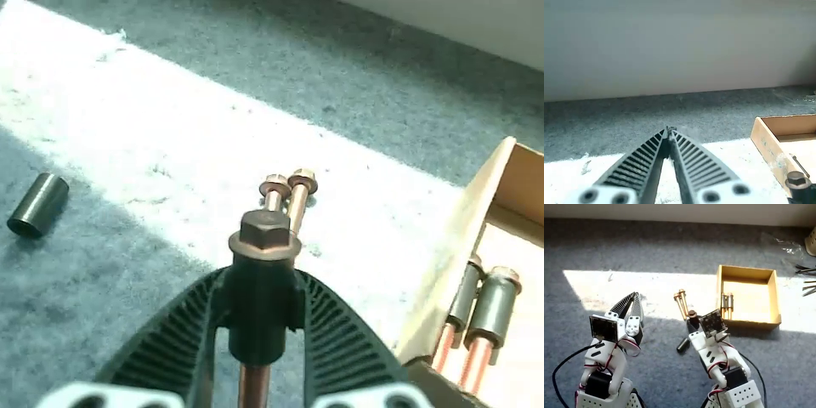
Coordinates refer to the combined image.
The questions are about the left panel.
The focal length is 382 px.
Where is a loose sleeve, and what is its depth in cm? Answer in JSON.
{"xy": [37, 204], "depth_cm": 20.8}
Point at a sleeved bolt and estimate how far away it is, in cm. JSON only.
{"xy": [264, 240], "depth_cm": 10.1}
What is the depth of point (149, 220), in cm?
22.6
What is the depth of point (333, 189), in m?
0.26
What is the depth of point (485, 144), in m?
0.30
